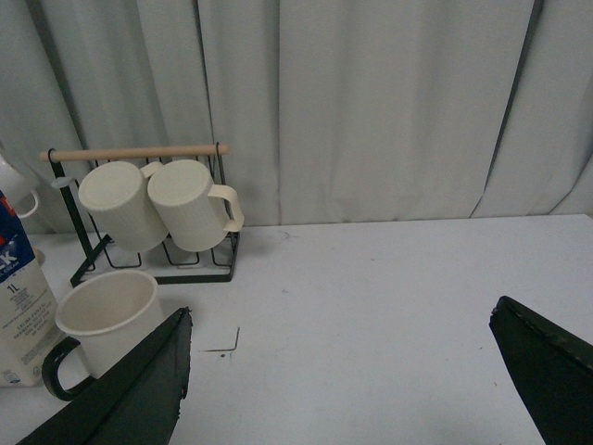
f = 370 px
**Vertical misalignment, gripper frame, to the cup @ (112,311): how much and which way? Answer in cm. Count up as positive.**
-22.4

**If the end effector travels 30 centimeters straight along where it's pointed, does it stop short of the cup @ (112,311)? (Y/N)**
N

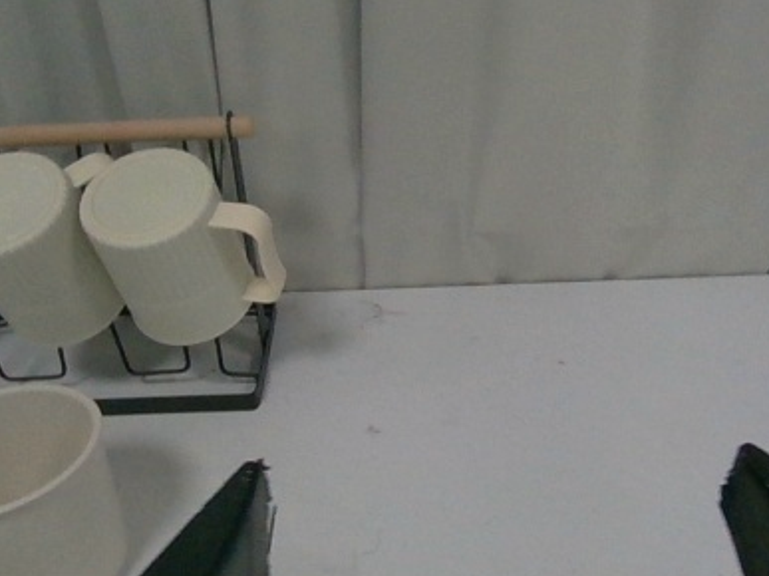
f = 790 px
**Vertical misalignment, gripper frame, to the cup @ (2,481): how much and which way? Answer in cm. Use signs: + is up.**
-22.8

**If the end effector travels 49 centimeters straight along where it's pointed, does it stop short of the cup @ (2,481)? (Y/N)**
N

